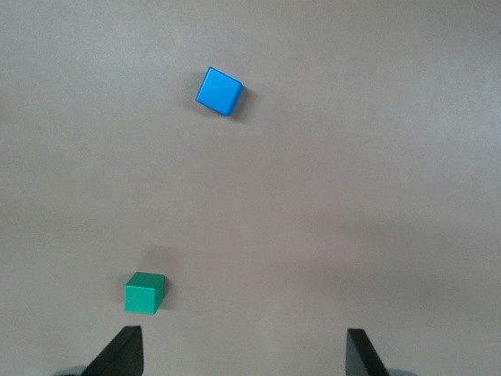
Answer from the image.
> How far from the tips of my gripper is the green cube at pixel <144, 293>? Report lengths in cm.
~44.2 cm
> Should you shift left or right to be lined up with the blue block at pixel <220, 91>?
Left
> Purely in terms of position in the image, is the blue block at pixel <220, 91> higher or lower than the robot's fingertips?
Higher
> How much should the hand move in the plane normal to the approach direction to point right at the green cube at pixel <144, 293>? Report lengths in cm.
Left: 18.9 cm / down: 11.9 cm
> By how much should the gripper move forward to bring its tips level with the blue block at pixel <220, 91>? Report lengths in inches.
~13.1 in
